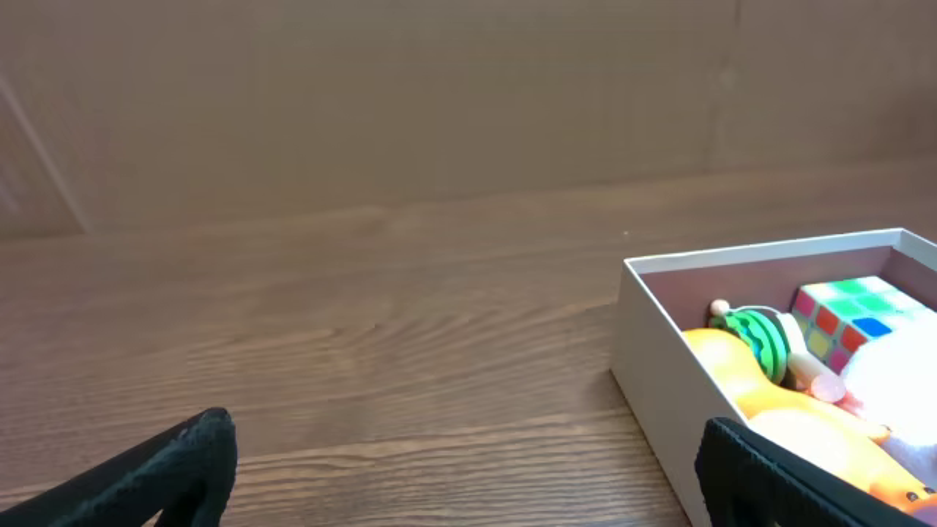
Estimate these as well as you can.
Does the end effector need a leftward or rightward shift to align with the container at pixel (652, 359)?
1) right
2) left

1) right

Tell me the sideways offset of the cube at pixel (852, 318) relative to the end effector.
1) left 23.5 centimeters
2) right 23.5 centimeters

2) right 23.5 centimeters

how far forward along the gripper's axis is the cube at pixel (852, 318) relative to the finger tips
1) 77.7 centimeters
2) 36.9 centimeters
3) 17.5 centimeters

3) 17.5 centimeters

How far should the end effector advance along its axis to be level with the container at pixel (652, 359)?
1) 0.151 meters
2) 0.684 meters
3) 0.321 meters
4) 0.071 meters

1) 0.151 meters

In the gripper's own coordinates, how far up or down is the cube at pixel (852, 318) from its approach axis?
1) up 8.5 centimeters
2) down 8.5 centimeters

2) down 8.5 centimeters

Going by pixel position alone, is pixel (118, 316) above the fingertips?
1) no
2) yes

2) yes

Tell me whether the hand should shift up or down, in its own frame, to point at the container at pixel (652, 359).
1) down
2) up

1) down

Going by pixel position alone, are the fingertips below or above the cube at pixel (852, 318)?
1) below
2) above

1) below

